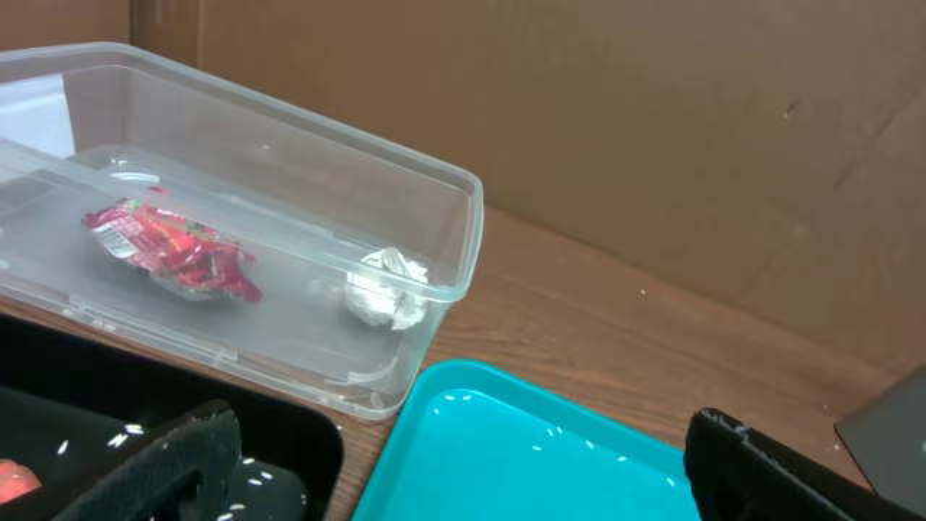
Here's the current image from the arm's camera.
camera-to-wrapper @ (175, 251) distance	24.8 cm
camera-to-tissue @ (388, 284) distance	23.8 cm
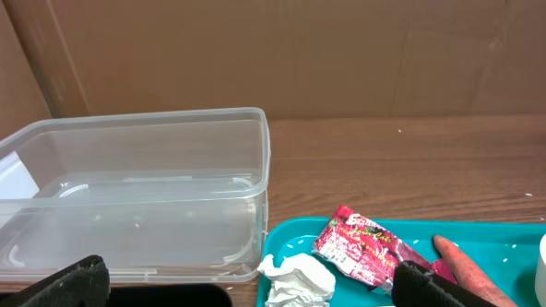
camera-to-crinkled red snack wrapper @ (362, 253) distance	28.4 cm
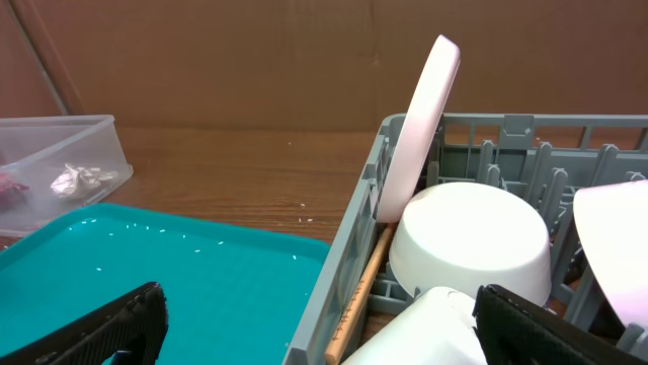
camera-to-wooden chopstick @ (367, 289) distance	23.2 cm
